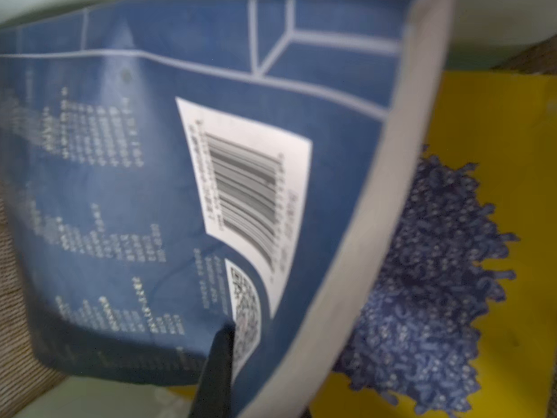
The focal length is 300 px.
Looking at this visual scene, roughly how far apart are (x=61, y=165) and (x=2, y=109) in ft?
0.10

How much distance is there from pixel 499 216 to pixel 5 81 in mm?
171

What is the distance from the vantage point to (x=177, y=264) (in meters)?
0.10

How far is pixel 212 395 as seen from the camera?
0.242ft

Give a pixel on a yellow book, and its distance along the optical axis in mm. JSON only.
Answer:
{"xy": [528, 248], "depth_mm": 116}

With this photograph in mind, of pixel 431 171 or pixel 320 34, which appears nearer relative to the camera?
pixel 320 34

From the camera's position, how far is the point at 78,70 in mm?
71

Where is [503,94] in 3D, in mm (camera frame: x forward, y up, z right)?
(108, 37, 77)

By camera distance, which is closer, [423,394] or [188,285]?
[188,285]

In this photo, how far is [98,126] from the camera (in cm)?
7.4

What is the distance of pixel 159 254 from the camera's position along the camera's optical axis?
0.09 m

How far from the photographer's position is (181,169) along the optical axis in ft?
0.25

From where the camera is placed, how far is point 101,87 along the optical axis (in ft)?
0.23

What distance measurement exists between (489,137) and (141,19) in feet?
0.39

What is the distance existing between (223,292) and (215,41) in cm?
7.0

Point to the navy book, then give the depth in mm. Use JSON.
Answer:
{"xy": [131, 201], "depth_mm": 84}

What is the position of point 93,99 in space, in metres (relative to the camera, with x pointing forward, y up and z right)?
(0.072, 0.026, -0.048)

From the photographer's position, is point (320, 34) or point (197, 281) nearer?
point (320, 34)

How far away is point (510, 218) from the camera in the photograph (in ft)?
0.38
